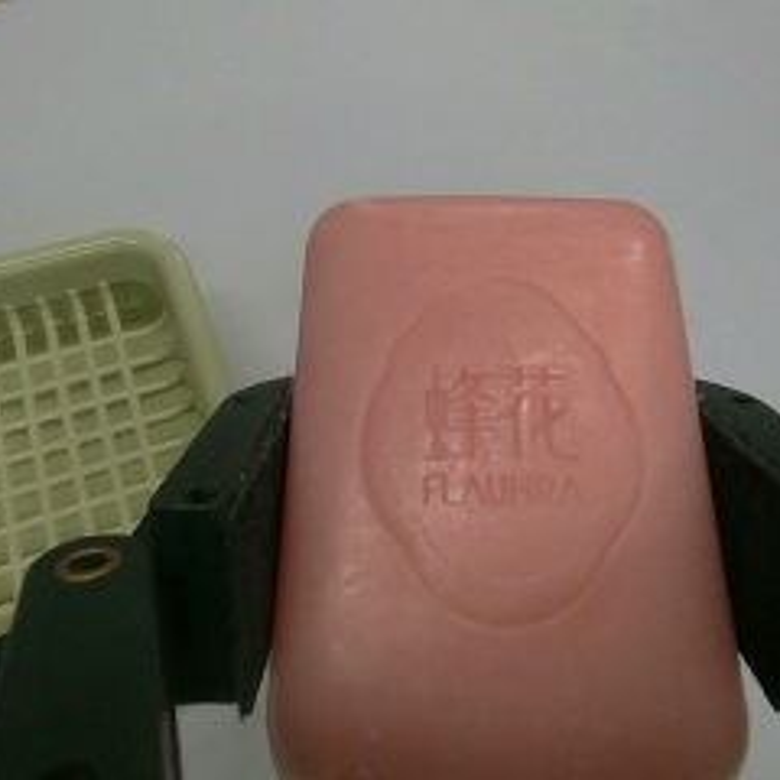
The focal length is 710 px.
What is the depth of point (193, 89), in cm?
28.7
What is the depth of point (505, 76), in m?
0.31
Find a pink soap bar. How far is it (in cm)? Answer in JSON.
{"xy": [508, 638], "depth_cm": 6.9}
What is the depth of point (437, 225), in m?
0.09
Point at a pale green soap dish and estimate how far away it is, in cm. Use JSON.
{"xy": [43, 375], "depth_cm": 19.6}
